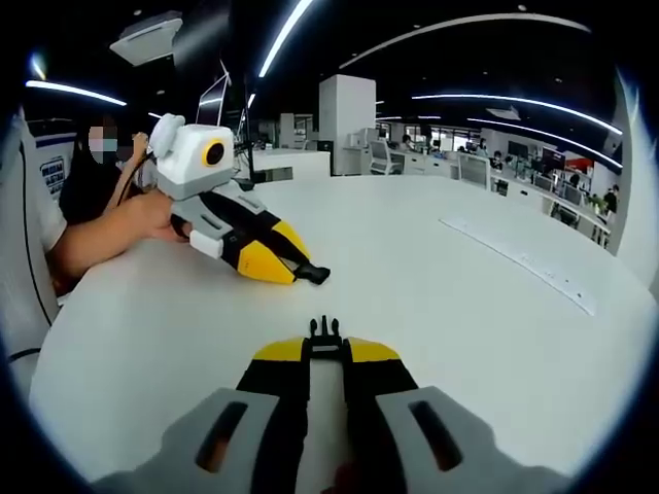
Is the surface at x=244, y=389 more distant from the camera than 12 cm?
no

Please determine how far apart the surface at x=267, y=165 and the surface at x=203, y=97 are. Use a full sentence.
The distance separating the surface at x=267, y=165 and the surface at x=203, y=97 is roughly 118.8 cm.

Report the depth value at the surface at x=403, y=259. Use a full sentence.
The surface at x=403, y=259 is at a depth of 22.8 cm.

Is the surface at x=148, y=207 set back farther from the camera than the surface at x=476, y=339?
yes

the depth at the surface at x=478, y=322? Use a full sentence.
From where the picture was taken, the surface at x=478, y=322 is about 13.7 cm away.

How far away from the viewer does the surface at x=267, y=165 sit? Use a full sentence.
The surface at x=267, y=165 has a depth from the camera of 189.2 cm.

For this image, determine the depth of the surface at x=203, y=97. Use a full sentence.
The camera depth at the surface at x=203, y=97 is 70.6 cm.

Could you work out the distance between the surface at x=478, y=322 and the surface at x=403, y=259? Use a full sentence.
The surface at x=403, y=259 lies at a distance from the surface at x=478, y=322 of about 10.9 cm.

